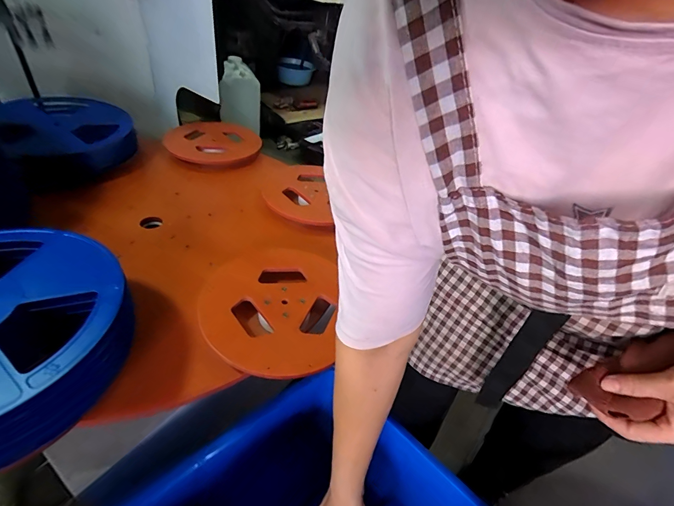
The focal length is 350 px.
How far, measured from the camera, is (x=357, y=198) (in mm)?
241

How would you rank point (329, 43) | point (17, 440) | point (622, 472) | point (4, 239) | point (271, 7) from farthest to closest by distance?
point (329, 43), point (271, 7), point (622, 472), point (4, 239), point (17, 440)

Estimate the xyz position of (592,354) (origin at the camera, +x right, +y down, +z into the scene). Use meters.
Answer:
(0.329, 0.130, 0.454)

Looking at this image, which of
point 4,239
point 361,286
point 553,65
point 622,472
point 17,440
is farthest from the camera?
point 622,472

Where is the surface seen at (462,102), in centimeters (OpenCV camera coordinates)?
(6.5, -7.8, 18.3)

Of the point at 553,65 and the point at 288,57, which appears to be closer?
the point at 553,65

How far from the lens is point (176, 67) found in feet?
3.341

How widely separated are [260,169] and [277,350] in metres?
0.581

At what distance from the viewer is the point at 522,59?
6.17 inches

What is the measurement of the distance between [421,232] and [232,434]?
47.1 cm

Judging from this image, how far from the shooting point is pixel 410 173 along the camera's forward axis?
0.692ft

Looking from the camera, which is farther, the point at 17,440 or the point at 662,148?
the point at 17,440

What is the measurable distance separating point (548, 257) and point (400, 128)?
4.64 inches

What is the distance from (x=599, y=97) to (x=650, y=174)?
57mm

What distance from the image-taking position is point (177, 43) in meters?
0.983

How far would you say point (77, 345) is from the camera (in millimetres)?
401

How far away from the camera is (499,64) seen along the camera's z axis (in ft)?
0.543

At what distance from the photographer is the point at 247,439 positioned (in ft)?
1.839

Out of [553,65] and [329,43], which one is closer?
[553,65]

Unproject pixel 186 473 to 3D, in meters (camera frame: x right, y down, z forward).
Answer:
(-0.206, 0.302, 0.485)

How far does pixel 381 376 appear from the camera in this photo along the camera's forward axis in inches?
14.15

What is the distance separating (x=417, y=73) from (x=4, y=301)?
0.529 m

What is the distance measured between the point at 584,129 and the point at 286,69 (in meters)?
2.326
